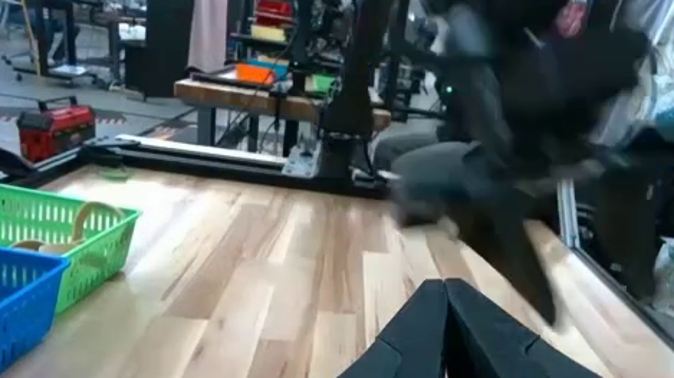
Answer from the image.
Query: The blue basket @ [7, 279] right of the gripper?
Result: No
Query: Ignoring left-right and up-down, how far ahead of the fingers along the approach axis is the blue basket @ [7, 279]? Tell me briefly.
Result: Roughly 199 millimetres ahead of the tips.
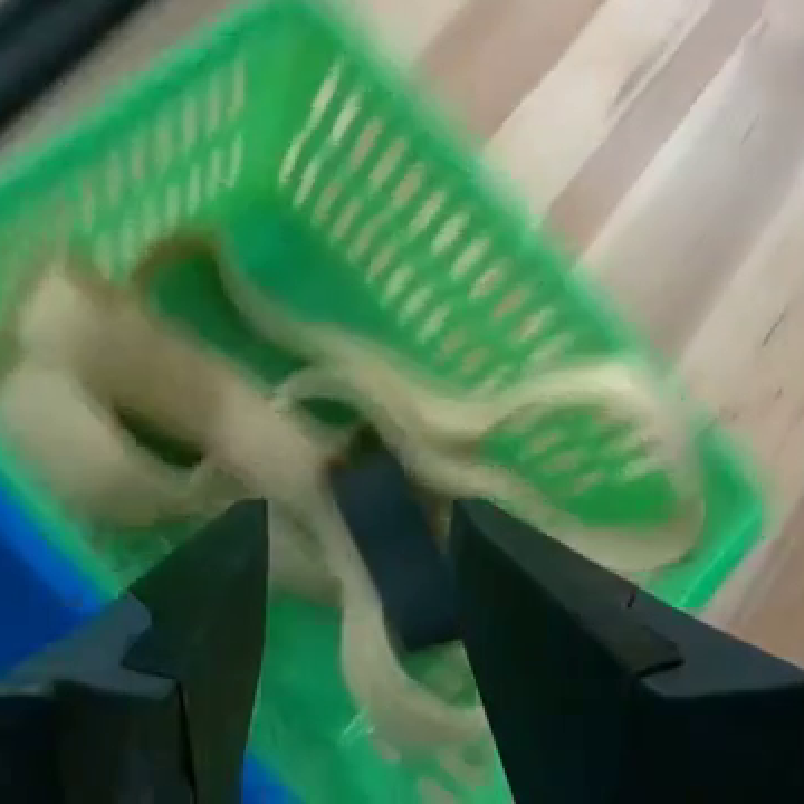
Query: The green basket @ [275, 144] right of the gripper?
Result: No
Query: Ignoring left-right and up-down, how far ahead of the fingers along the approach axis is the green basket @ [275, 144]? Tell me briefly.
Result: Roughly 102 millimetres ahead of the tips.
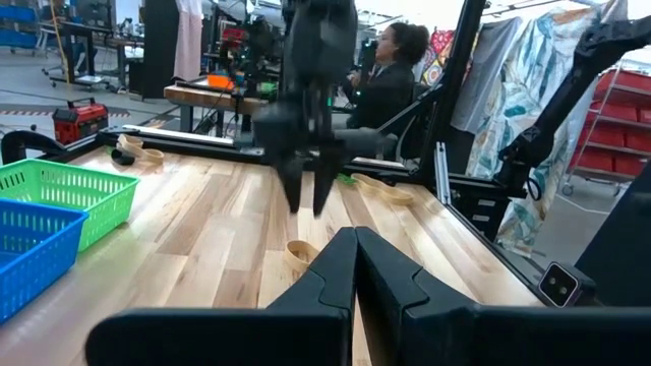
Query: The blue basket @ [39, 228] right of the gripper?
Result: No
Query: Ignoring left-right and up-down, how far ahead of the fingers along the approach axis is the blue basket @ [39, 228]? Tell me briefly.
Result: Roughly 199 millimetres ahead of the tips.
